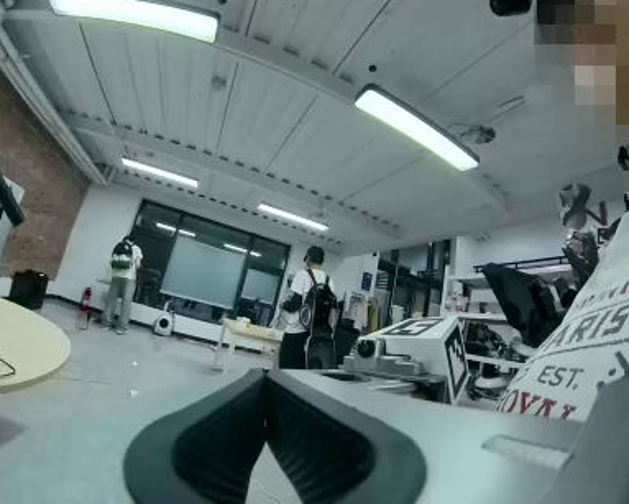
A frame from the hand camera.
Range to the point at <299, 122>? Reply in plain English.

Somewhere near 2.25 meters.

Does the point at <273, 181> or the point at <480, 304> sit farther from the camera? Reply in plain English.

The point at <273, 181>, it's more distant.

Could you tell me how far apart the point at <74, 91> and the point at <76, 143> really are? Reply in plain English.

I get 0.80 meters.

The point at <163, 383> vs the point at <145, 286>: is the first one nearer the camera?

yes

